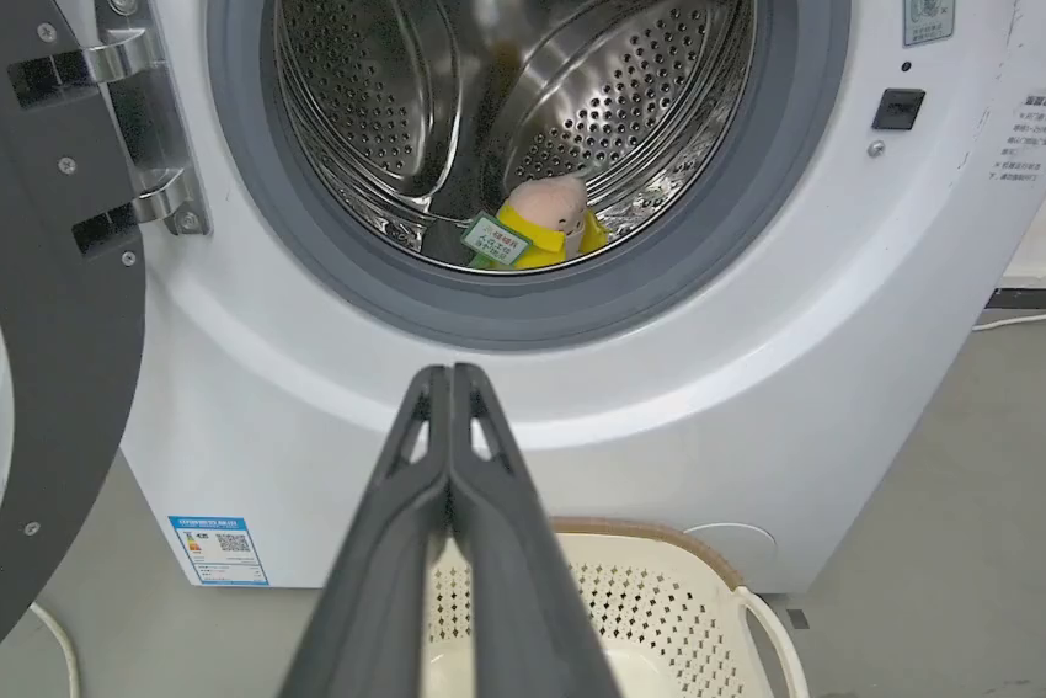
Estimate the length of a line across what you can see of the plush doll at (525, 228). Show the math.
Physical size ≈ 10.6 cm
Endpoints: (473, 248), (587, 206)
Size in the image = sqrt((587 - 473)^2 + (248 - 206)^2) = 121 px
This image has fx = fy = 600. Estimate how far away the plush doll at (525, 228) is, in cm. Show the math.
Depth = focal length * physical size / size in the image = 600 * 10.6 / 121 = 52.6 cm
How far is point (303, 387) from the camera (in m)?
0.438
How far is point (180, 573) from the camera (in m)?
0.634
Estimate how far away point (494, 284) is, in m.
0.473
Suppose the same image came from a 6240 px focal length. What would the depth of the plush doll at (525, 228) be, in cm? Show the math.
Depth = focal length * physical size / size in the image = 6240 * 10.6 / 121 = 546.6 cm
